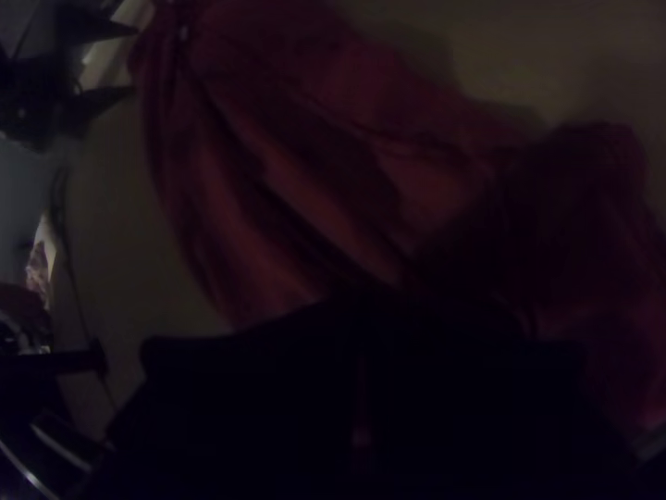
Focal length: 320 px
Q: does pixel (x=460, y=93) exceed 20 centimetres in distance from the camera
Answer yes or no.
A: No
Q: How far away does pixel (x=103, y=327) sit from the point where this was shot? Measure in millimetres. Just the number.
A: 306
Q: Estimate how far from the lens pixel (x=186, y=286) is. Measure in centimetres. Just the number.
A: 22.6
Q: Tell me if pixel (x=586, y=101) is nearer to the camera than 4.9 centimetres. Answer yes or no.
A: No
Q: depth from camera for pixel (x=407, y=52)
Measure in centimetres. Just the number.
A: 15.6
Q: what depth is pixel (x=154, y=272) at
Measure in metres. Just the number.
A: 0.248
